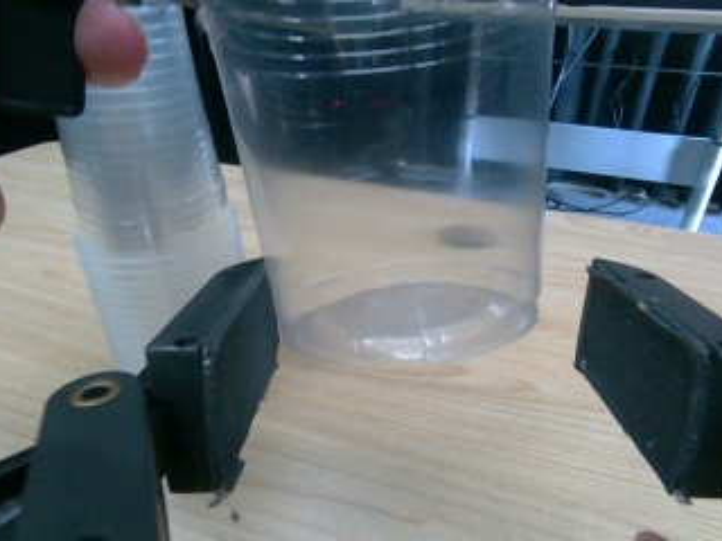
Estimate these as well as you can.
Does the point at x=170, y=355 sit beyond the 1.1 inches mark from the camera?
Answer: yes
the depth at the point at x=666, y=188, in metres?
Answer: 1.91 metres
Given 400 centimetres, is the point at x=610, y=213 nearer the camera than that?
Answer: yes
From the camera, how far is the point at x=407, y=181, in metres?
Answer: 0.08 metres
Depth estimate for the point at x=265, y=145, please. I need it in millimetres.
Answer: 83 millimetres
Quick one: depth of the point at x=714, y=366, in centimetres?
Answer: 7 centimetres
